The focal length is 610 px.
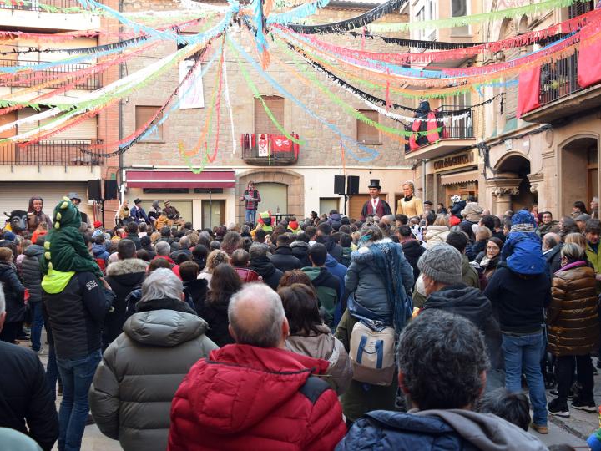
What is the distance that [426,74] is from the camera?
34.8ft

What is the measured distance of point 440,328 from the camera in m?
2.02

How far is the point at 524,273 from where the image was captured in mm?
5049

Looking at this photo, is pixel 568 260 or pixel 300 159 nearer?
pixel 568 260

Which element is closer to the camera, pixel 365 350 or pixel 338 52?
pixel 365 350

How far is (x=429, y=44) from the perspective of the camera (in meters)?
8.55

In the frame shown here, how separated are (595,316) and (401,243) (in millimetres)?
2084

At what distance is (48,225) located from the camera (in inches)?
389

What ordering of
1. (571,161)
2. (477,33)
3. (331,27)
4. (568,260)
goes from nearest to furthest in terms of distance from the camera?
(568,260)
(331,27)
(571,161)
(477,33)

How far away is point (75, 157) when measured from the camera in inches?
924

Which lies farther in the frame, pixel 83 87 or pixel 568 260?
pixel 83 87

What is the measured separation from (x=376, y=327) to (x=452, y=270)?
0.69 metres

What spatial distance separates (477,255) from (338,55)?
4.51 metres

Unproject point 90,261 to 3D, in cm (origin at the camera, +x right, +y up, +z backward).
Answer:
(-154, -27, -441)

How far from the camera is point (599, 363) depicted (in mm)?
7618

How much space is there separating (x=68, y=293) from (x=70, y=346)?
0.38 metres

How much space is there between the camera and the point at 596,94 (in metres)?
11.5

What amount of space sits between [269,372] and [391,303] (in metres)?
2.39

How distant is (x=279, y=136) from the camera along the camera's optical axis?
2519cm

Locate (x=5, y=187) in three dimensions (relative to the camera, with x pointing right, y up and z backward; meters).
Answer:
(-11.56, 1.49, -23.41)

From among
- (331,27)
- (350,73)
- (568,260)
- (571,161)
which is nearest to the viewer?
(568,260)

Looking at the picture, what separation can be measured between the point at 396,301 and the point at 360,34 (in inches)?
241

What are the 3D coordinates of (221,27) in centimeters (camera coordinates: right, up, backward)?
(-124, 311, -959)
